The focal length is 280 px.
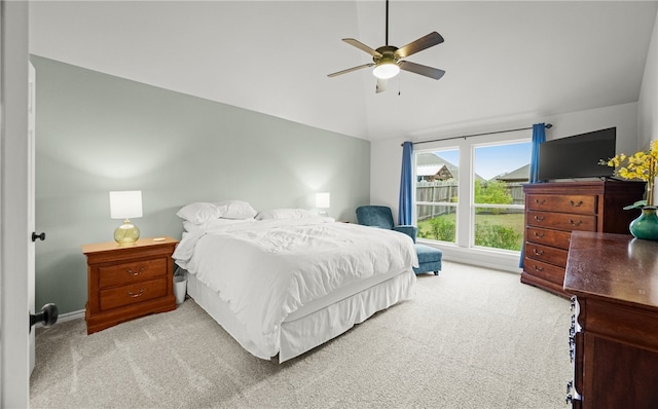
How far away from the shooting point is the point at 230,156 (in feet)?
12.6

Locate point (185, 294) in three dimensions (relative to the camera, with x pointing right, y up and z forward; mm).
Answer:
(-1625, -1019, 3139)

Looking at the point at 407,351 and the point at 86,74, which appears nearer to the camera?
the point at 407,351

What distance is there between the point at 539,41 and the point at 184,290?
487 centimetres

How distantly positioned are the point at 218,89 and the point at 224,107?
0.83 ft

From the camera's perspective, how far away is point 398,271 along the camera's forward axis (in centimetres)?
299

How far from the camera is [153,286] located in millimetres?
2742

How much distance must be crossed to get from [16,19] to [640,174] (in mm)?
2920

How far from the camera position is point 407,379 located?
1.87 metres

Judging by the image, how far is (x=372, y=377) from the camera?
1884 millimetres

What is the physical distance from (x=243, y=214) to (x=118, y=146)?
149cm

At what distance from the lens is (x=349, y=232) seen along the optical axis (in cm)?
308

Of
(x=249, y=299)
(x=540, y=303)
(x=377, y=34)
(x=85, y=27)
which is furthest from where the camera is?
(x=377, y=34)

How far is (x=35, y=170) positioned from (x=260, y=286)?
2442 mm

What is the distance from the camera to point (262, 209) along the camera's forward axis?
423cm

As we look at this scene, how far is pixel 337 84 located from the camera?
4.38m

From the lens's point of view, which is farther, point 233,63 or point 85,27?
point 233,63

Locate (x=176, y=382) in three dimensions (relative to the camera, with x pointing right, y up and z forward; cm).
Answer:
(-100, -117, 182)

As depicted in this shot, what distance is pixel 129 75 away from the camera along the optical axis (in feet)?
9.70

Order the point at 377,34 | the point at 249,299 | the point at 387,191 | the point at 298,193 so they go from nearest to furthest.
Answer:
the point at 249,299
the point at 377,34
the point at 298,193
the point at 387,191

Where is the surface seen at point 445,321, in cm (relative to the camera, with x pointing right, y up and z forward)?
(113, -113, 269)

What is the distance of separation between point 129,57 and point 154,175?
1.23 meters
